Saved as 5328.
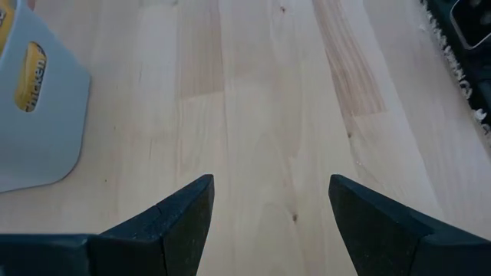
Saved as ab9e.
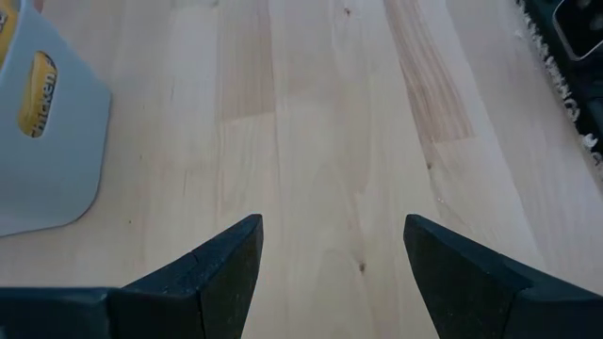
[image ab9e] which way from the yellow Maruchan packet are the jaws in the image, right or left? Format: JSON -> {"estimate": "right"}
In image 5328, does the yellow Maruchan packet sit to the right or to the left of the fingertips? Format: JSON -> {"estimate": "left"}
